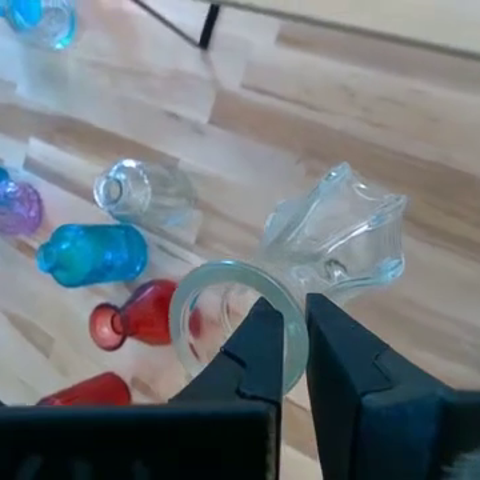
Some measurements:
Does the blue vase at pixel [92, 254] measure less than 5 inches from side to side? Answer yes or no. Yes.
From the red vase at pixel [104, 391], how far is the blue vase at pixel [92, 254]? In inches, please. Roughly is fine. 7 inches.
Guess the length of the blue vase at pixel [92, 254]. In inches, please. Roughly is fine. 4 inches.
